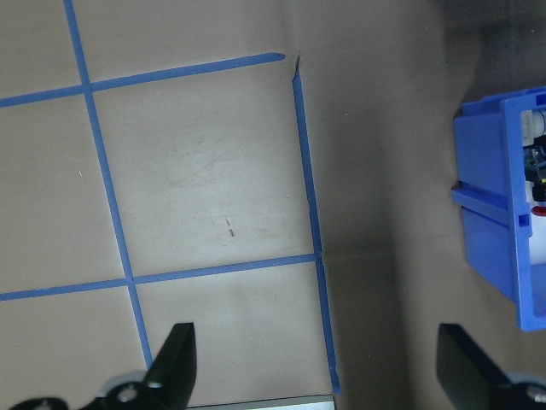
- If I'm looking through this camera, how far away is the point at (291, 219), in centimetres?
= 47.5
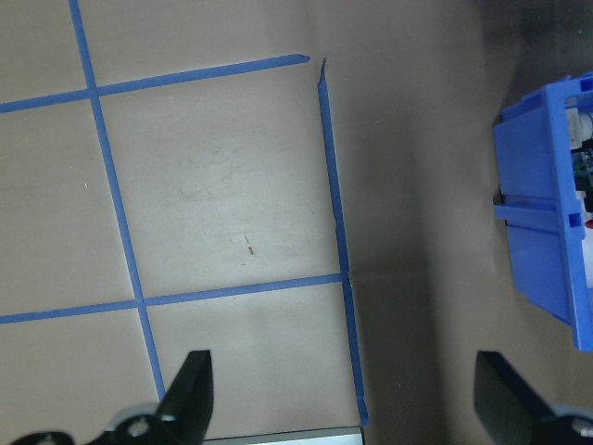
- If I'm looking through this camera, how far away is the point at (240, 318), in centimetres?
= 49.5
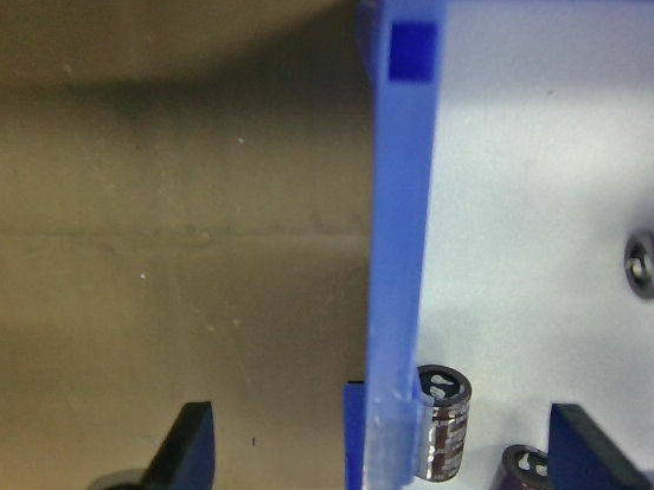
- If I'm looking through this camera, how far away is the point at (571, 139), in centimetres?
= 24.7
